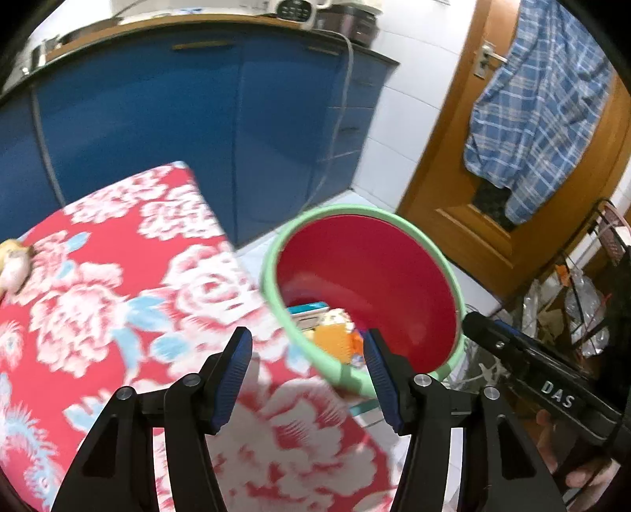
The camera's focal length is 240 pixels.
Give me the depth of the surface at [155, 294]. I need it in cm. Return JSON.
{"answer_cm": 17.2}

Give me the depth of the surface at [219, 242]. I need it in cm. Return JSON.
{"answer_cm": 22.3}

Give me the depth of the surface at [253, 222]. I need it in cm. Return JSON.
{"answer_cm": 87.3}

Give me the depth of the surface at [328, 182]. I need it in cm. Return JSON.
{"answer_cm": 112.6}

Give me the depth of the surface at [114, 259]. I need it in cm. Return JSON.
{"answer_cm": 18.3}

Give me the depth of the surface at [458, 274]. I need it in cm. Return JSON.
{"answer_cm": 108.4}

